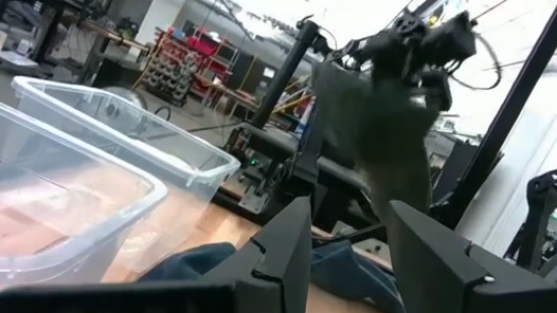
Relative to the hand, does the bin @ (59, 218) fall on the left or right?
Answer: Left for the bin @ (59, 218).
image from the wrist: is it up or down to get on the bin @ (59, 218)
Answer: Down.
gripper pushed 10 cm where it points... still short of the bin @ (59, 218)?
Answer: Yes.
